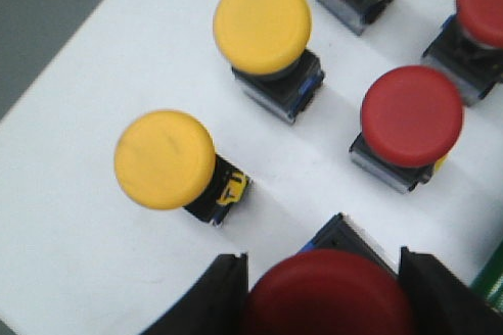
narrower than 0.027 m, the yellow round-capped button @ (165, 156)? Format: JSON
Answer:
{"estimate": false}
